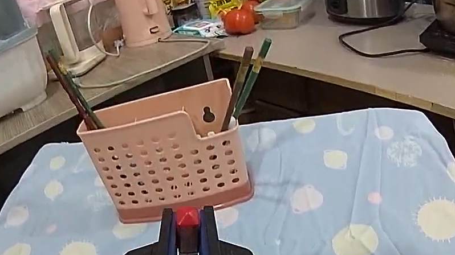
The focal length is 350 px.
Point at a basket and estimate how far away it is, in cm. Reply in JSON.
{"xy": [156, 157], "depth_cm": 41.9}
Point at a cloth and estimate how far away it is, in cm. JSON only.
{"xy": [362, 209], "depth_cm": 37.3}
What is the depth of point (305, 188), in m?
0.434
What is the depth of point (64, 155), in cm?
66.6
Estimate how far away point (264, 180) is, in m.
0.474
